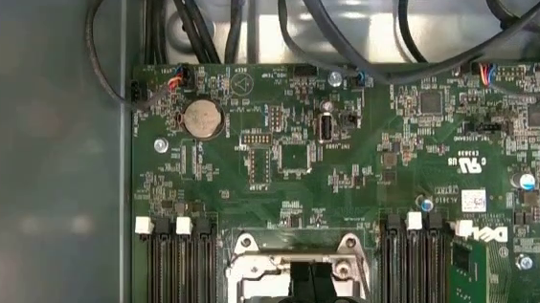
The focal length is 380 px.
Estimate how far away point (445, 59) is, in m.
0.218
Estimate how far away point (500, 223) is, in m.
0.202
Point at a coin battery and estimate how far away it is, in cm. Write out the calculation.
Location: (203, 120)
Edges: (188, 104), (215, 131)
Size in the image = √((215 − 188)² + (131 − 104)²) = 38 px
Actual size ≈ 2.0 cm
Distance from the camera = focal length × actual size / size in the image = 380 × 2.0 / 38 = 20.0 cm
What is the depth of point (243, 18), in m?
0.223
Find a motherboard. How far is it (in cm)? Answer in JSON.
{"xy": [302, 158], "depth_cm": 20.4}
